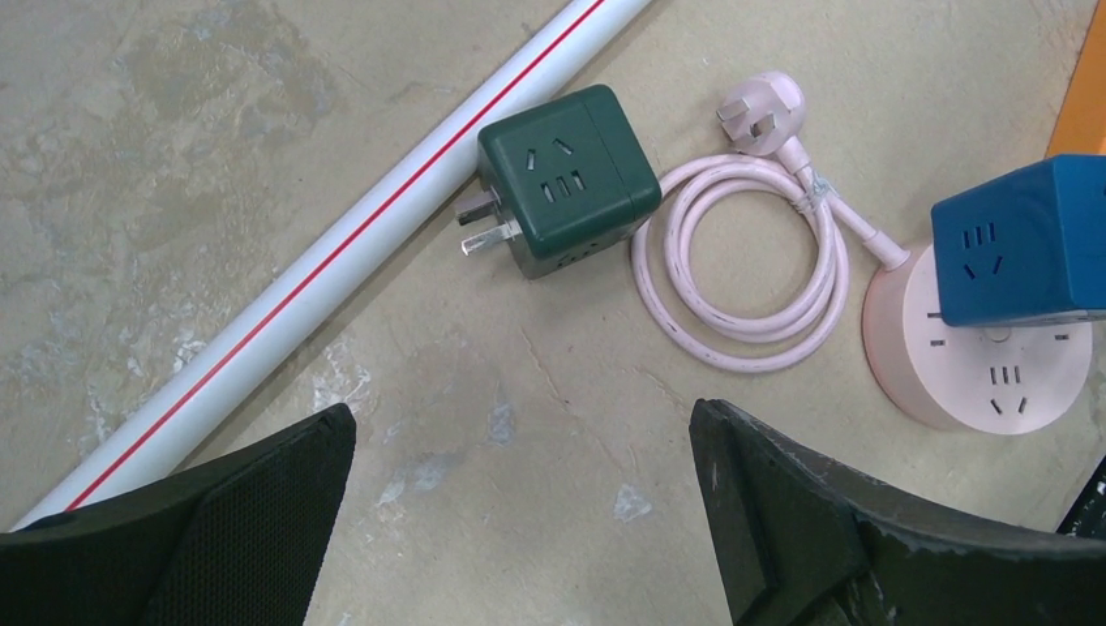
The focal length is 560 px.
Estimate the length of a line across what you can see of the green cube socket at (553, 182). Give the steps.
Physical span ≈ 7.0 cm
Endpoints: (485, 215), (638, 143)
Span in the image = √((638 − 485)² + (215 − 143)²) = 169 px
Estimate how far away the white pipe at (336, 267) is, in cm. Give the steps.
Physical span ≈ 2.4 cm
Endpoints: (314, 244), (355, 287)
Span in the image = √((355 − 314)² + (287 − 244)²) = 59 px
Distance from the camera = focal length × physical span / span in the image = 560 × 2.4 / 59 = 22.8 cm
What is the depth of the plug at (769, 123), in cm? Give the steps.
Physical span ≈ 3.5 cm
Endpoints: (747, 81), (782, 147)
Span in the image = √((782 − 747)² + (147 − 81)²) = 75 px
Distance from the camera = focal length × physical span / span in the image = 560 × 3.5 / 75 = 26.1 cm
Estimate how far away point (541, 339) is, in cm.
26.0
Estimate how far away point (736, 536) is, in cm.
11.4
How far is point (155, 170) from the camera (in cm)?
24.7
